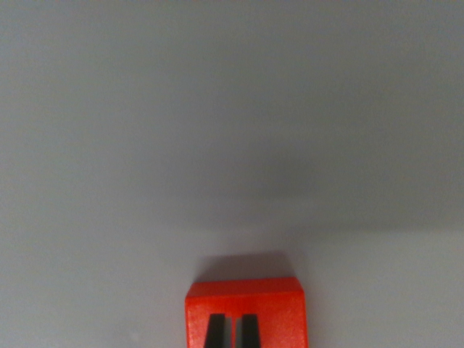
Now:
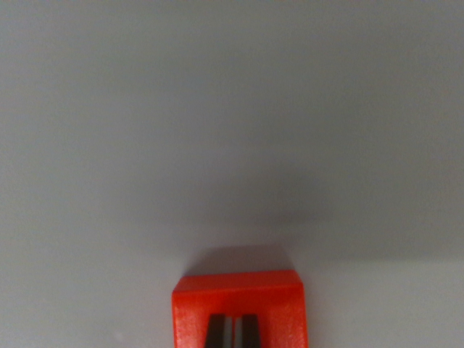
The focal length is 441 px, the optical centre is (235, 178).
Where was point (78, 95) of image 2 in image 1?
[100, 117]
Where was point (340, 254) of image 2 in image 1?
[338, 263]
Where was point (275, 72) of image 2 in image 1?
[278, 97]
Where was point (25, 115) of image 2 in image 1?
[52, 135]
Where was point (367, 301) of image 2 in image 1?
[362, 306]
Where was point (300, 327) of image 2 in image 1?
[301, 330]
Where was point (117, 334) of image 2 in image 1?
[134, 335]
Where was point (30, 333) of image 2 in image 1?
[55, 333]
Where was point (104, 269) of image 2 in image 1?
[122, 275]
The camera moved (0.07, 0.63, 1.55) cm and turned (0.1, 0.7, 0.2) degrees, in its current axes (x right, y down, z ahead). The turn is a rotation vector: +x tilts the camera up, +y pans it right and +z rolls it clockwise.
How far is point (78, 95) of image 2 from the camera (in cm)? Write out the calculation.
Same point in image 1: (100, 117)
Lens distortion: small
Corrected for the turn = (100, 117) rotated by (-0.1, -0.7, -0.2) degrees = (94, 118)
Disparity in y = 118 - 95 = 23 px
Pixels from centre = 118 - 178 = -60 px
Depth = (focal length * move down - pixels from centre * move ahead) / disparity = (441 * 0.63 - (-60) * 1.55) / 23 = (277.83 - (-93)) / 23 = 370.83 / 23 = 16.1 cm
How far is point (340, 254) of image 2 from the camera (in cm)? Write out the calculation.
Same point in image 1: (338, 263)
Lens distortion: small
Corrected for the turn = (338, 263) rotated by (-0.1, -0.7, -0.2) degrees = (333, 263)
Disparity in y = 263 - 254 = 9 px, too small to triangulate
Depth ≈ 16.4 cm
